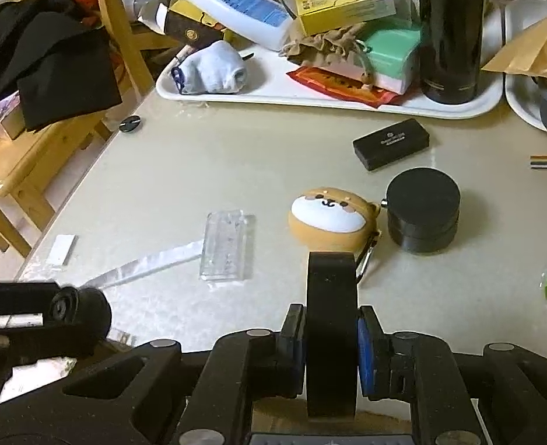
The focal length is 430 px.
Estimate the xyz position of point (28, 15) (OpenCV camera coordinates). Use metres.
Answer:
(-0.480, -0.382, 0.672)

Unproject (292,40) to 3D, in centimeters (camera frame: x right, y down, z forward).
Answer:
(1.6, -19.2, 43.5)

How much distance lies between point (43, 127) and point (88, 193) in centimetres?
27.3

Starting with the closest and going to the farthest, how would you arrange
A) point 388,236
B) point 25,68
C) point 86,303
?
point 86,303 → point 388,236 → point 25,68

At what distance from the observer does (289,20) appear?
1.702 ft

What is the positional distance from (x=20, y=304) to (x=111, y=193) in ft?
0.953

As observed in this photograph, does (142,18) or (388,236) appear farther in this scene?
(142,18)

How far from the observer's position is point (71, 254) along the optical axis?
42.8 cm

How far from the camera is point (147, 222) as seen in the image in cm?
42.7

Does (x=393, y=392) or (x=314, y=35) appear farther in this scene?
(x=314, y=35)

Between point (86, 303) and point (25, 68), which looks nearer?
point (86, 303)

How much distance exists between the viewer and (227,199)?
1.373ft

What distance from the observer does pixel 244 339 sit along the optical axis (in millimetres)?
94

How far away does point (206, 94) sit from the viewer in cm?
50.1

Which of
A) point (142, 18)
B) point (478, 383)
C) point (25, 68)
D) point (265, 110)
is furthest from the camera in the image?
point (25, 68)

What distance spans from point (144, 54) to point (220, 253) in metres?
0.838

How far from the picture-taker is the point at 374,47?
40.7cm

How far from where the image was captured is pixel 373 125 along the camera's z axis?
0.428 metres

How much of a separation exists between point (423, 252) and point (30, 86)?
0.692 meters

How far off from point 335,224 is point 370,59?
198 millimetres

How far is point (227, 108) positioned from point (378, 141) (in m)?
0.198

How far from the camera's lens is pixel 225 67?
49.0 centimetres

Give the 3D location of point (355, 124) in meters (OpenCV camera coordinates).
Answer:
(0.083, -0.101, 0.436)
